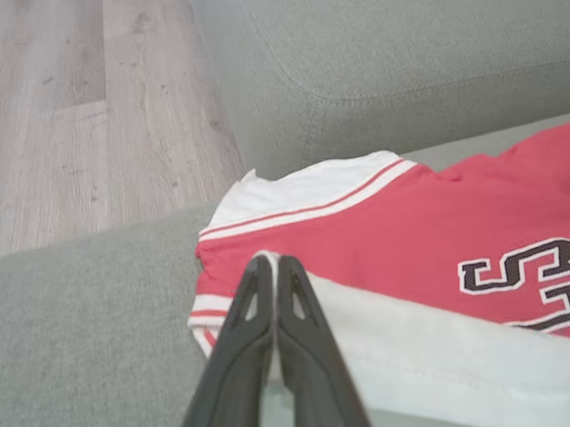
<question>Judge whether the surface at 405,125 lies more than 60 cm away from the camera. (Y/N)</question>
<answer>N</answer>
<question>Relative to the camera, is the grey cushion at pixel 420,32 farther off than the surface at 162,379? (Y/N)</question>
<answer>Y</answer>
